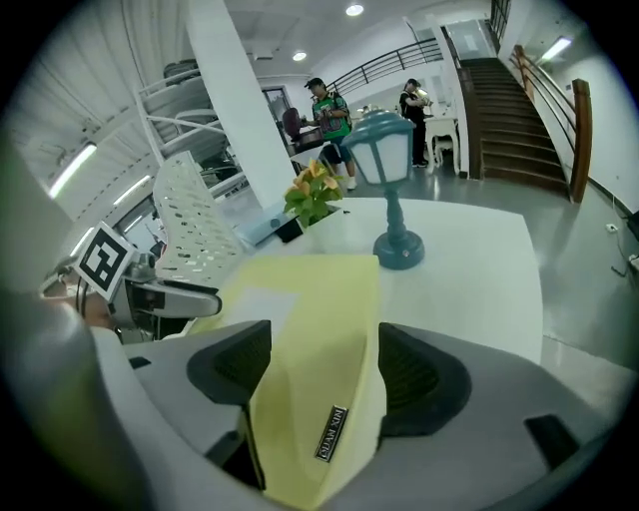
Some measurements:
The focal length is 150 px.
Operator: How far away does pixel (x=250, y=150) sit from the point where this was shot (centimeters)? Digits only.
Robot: 72.0
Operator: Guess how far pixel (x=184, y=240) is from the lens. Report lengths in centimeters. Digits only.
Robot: 26.3
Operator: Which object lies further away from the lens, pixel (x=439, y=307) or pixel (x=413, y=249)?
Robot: pixel (x=413, y=249)
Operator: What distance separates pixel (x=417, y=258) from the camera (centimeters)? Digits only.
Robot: 17.7
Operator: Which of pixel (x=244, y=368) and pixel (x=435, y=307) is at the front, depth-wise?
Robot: pixel (x=244, y=368)
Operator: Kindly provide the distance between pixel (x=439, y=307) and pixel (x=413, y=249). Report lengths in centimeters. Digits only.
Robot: 8.0
